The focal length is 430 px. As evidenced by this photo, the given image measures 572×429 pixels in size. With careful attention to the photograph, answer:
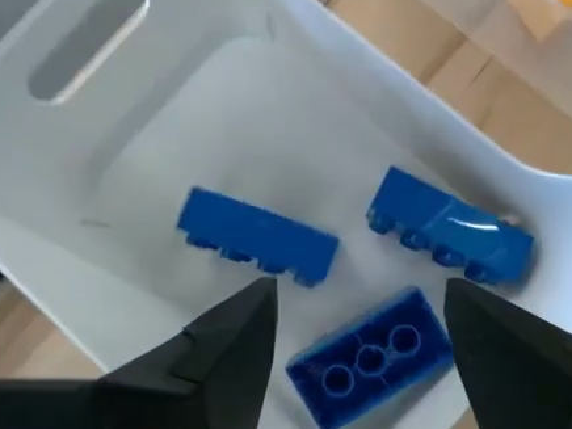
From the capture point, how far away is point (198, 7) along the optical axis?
0.622 ft

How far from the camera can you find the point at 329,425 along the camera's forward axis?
16.2 centimetres

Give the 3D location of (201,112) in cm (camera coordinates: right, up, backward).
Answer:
(-4.1, 5.0, -21.5)

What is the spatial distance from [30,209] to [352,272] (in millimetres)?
134

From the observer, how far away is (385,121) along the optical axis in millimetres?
196

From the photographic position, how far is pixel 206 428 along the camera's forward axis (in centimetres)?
6.2

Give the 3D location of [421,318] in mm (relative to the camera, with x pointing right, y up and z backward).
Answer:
(54, -41, -164)

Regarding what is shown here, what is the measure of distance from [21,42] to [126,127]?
0.07 metres

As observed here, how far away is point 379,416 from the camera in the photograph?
18.6 cm

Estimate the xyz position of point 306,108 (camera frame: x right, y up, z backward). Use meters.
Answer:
(0.010, 0.051, -0.207)

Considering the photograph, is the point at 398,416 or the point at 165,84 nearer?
the point at 398,416

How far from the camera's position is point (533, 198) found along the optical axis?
151 millimetres

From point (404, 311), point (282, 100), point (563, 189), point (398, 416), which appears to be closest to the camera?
point (563, 189)

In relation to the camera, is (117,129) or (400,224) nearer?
(400,224)

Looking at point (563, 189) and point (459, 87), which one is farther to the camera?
point (459, 87)

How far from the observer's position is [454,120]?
0.482 ft

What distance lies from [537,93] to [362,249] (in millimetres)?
113

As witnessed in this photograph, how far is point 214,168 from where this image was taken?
0.690ft

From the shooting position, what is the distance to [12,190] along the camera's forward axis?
6.71 inches

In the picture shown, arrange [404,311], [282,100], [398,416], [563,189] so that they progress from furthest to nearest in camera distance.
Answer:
[282,100], [398,416], [404,311], [563,189]

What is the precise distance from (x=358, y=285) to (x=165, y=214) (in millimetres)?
98

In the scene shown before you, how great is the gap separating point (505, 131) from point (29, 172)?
21.0 cm

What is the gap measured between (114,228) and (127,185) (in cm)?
2.2
